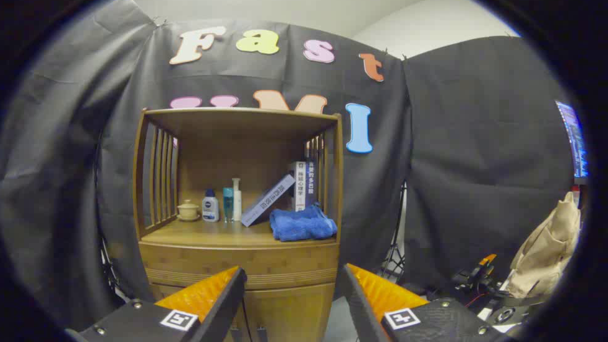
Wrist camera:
**Question:** From the viewpoint of this shot, is the surface at column 389, row 232 under 3 metres away?
**Answer:** Yes.

**Question:** Depth of the blue cloth at column 302, row 224 from the viewer?
**Answer:** About 0.514 metres.

**Question:** Give the 3D distance separating the small pot at column 188, row 210 and the drawer at column 258, row 261.
**Answer:** About 0.380 metres.

**Question:** Tell me the distance from the viewpoint to the small pot at column 188, row 210.
**Answer:** About 0.647 metres.

**Question:** Give me the range from the camera to the drawer at column 258, row 261.
**Answer:** About 0.458 metres.

**Question:** how far is the countertop at column 217, row 234 from the surface at column 189, row 104 in real life
**Answer:** About 0.644 metres.

